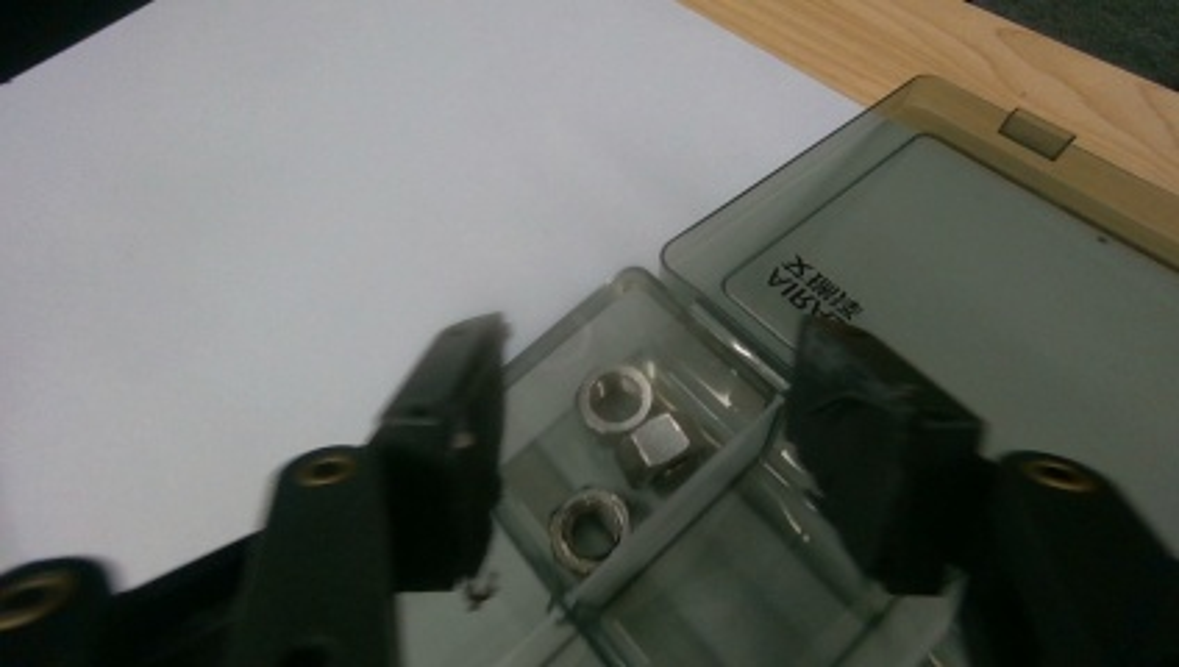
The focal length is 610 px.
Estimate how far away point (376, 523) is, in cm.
6.0
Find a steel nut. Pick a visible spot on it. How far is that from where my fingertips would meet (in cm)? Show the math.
Where the fingertips would meet: at (636, 368), depth ≈ 11.2 cm
Steel nut: at (652, 451), depth ≈ 16.6 cm
Ahead = object depth − fingertip depth = 16.6 − 11.2 = 5.4 cm
Right of the fingertips ≈ 0.9 cm
Down from the fingertips ≈ 2.6 cm
Total distance = √(ahead² + right² + down²) = √(5.4² + 0.9² + 2.6²) = 6.1 cm
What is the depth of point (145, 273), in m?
0.23
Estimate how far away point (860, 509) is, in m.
0.08
